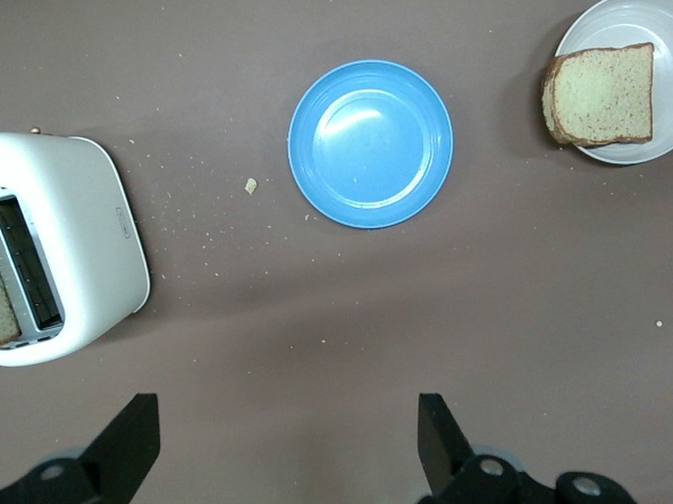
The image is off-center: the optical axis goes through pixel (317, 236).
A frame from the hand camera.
1. I need the 3D location of the toaster in the camera's coordinate frame (x forward, y right, z down). What is it in inches?
[15.8, -9.8, -1.4]
